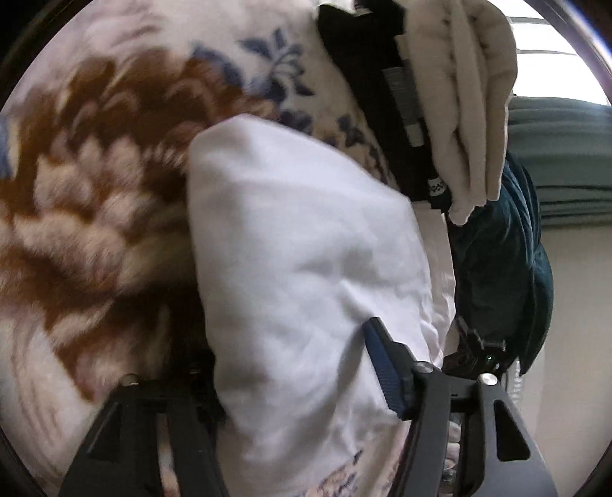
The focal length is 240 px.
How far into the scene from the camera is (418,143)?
221 mm

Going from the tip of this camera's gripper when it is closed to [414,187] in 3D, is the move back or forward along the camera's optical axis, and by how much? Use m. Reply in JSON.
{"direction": "forward", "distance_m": 0.133}

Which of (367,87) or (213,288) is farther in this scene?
(367,87)

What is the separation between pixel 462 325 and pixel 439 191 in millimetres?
668

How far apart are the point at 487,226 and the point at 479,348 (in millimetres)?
476

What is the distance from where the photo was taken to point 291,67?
12.5 cm

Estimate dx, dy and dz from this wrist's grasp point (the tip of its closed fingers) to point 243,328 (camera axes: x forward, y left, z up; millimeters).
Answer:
(-58, 20, 12)

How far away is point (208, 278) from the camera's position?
75 mm

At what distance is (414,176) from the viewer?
25.2cm

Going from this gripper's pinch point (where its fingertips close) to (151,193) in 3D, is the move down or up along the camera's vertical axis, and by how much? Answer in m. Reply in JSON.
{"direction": "up", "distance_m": 0.061}

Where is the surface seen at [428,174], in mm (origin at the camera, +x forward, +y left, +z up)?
(242, -147, 101)

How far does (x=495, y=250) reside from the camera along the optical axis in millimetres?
541

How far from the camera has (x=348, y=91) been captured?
0.19 metres

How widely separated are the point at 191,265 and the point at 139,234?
0.03 meters

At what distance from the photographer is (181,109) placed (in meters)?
0.08

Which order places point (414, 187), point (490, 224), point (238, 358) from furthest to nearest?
point (490, 224)
point (414, 187)
point (238, 358)

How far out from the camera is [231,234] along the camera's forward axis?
7.3 centimetres

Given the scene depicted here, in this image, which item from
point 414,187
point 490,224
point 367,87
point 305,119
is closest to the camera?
point 305,119

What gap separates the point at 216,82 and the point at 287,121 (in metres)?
0.05

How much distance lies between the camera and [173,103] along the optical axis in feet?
0.25

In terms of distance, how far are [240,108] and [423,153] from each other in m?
0.21

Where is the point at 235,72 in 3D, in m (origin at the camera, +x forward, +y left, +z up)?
(0.095, 0.040, 0.103)

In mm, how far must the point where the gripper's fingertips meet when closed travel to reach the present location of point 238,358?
63

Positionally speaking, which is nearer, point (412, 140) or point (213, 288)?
point (213, 288)

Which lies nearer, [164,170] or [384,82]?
[164,170]

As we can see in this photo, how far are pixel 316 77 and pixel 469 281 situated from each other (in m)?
0.71

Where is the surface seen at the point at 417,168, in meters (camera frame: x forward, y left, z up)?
(0.244, -0.132, 0.107)
